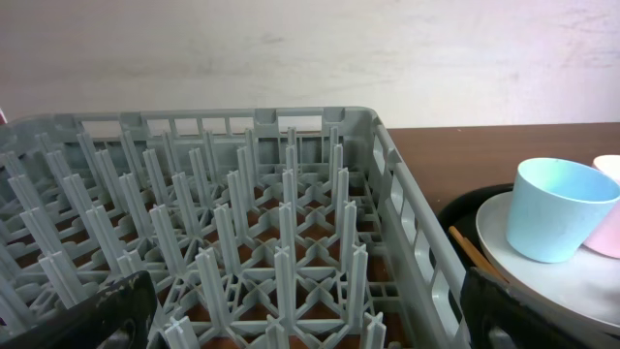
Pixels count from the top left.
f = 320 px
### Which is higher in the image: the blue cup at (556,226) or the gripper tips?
the blue cup at (556,226)

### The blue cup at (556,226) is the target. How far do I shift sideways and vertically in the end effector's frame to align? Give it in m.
right: 0.226 metres; down: 0.096 metres

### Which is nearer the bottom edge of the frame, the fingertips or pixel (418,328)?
pixel (418,328)

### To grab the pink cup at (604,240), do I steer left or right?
right

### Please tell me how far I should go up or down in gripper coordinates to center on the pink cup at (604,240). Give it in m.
down: 0.125 metres

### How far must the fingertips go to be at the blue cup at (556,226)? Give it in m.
roughly 0.297 metres

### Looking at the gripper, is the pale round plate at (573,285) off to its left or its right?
right

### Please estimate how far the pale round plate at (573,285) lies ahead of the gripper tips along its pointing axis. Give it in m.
roughly 0.146 metres

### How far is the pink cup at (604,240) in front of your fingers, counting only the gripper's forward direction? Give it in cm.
roughly 18.2 centimetres

